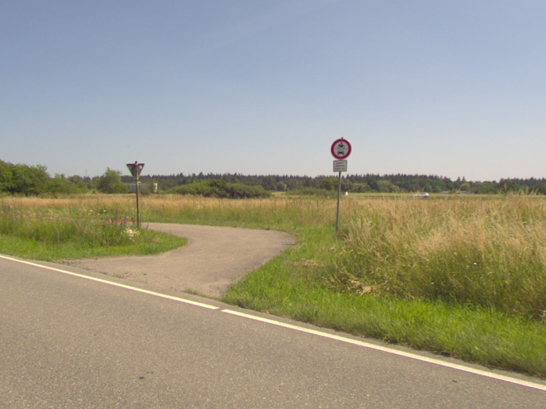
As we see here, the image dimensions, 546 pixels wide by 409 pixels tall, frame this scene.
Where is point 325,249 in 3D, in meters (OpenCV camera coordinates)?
(1.29, 1.08, 11.87)

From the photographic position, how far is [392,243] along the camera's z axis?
8434 mm

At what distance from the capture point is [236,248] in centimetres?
1291

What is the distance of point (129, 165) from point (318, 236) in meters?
5.99

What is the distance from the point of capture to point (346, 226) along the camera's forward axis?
15552mm

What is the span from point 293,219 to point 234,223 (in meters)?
2.97

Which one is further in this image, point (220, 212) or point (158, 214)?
point (158, 214)

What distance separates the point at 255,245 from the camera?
13477 mm

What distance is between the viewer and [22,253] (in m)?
11.4

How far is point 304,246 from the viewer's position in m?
12.6

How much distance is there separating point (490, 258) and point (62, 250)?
10.2m

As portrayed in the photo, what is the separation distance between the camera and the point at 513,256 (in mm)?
6607

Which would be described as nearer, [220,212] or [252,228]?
[252,228]

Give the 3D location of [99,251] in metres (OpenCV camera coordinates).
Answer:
(-4.53, 1.19, 12.19)

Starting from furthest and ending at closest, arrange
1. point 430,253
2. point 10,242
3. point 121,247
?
point 10,242 > point 121,247 > point 430,253

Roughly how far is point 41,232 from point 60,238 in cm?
138

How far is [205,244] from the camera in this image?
45.9ft

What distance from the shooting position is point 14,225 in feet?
50.3

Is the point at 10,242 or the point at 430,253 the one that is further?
the point at 10,242

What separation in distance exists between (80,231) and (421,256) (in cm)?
958

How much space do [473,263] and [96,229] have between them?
33.2 feet

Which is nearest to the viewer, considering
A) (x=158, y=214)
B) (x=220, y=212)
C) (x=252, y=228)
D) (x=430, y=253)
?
(x=430, y=253)

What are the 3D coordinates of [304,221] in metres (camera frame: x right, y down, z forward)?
(1.21, 0.63, 18.71)
